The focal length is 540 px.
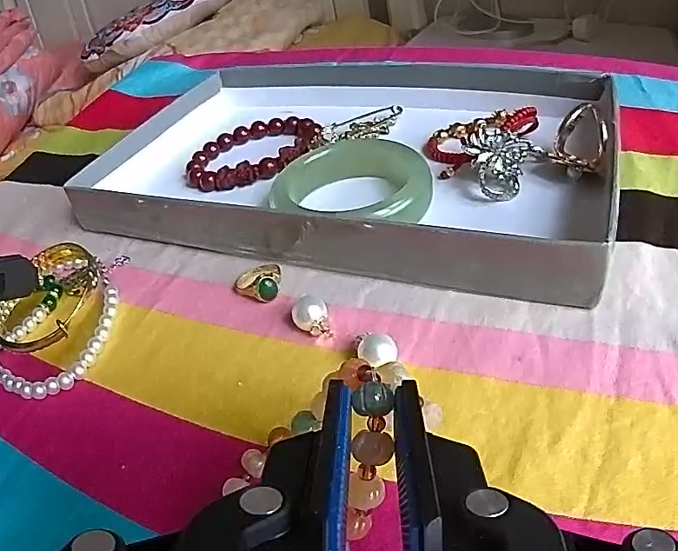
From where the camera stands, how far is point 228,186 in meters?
0.30

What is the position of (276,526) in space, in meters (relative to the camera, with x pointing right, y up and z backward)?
(-0.009, -0.036, -0.071)

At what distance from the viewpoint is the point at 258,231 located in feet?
0.77

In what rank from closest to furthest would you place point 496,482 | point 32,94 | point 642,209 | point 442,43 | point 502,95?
point 496,482 → point 642,209 → point 502,95 → point 442,43 → point 32,94

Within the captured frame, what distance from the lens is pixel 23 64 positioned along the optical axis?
41.82 inches

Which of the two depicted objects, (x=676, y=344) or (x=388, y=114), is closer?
(x=676, y=344)

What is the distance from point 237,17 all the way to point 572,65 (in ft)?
2.65

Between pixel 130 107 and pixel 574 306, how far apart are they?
17.70 inches

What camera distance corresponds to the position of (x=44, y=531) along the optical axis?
15.6cm

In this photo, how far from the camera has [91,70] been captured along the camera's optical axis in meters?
1.05

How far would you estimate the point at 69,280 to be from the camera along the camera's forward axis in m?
0.26

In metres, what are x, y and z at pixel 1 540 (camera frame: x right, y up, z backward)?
(-0.128, -0.099, -0.154)

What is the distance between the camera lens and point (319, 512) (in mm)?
74

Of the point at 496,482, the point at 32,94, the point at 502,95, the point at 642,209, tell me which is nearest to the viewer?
the point at 496,482

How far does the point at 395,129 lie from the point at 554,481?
0.777ft

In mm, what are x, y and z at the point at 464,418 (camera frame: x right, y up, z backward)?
(40, -46, -166)

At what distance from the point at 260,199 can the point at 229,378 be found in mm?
121

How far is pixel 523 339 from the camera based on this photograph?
0.18 m

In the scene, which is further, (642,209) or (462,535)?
(642,209)

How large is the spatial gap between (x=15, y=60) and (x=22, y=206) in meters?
0.99

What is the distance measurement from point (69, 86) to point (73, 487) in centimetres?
120.2

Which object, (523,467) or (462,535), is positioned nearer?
(462,535)

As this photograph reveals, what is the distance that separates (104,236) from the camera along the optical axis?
0.971ft
